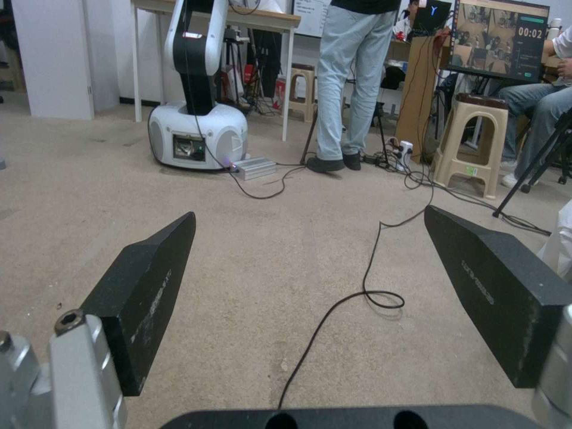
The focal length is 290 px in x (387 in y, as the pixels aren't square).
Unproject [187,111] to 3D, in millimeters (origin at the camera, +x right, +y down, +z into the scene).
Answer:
(-581, -456, 1702)

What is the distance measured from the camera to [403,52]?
10.582 feet

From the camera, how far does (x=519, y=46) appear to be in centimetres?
183.9

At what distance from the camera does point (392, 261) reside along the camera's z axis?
1.121 metres

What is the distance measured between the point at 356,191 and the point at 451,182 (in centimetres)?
91.6

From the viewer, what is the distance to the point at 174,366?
652 mm

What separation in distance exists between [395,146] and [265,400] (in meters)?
1.998

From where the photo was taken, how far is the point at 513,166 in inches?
91.26

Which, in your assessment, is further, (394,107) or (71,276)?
(394,107)

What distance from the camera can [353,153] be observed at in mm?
2013

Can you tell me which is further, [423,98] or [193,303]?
[423,98]

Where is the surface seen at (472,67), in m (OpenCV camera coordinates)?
(1.198, -0.709, 1.849)

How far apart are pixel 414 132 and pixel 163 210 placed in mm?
2094

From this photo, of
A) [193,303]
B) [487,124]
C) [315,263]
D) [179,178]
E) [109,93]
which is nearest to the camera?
[193,303]

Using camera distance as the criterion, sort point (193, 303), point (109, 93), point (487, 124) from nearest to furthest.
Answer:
point (193, 303) < point (487, 124) < point (109, 93)

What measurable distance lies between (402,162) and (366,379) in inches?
68.57

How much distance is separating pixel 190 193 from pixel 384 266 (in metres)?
0.905

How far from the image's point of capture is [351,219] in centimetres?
137.1

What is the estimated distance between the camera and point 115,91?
273.7 centimetres

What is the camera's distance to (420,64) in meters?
2.416

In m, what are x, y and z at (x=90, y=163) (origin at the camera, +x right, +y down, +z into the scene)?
(-1.048, -0.205, 1.548)

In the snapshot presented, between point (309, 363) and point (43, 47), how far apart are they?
2.492 m

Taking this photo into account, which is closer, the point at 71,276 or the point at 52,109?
the point at 71,276
